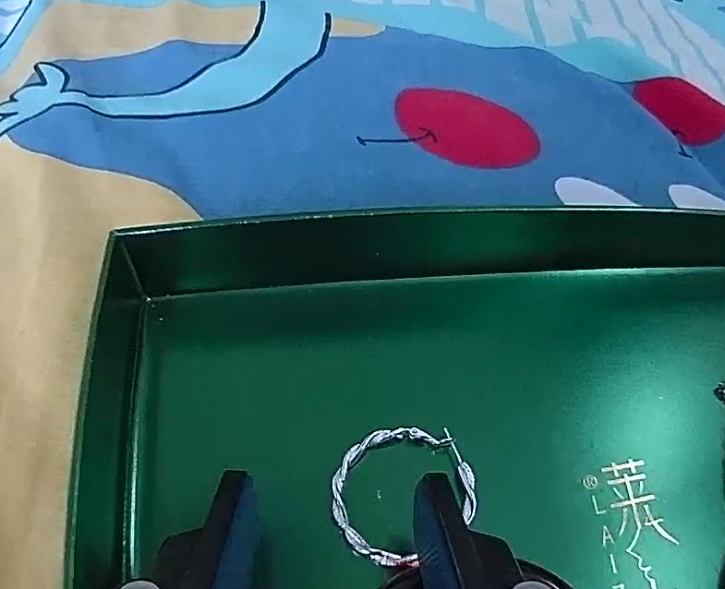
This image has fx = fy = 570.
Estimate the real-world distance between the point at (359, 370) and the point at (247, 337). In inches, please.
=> 1.5 inches.
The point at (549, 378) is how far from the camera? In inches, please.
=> 6.9 inches.
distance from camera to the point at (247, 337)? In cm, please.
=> 17.7 centimetres.
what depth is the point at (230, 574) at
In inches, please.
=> 3.4 inches.
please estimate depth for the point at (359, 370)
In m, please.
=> 0.172 metres.
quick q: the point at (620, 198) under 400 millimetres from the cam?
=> Yes.
